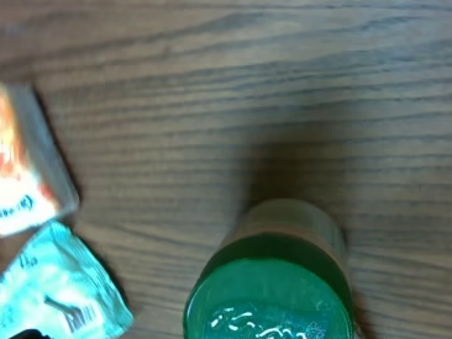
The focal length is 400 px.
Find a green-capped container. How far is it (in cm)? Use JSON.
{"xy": [269, 307], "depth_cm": 13.4}
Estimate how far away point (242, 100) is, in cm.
21.2
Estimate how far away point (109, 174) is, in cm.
23.7
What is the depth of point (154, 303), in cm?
25.6
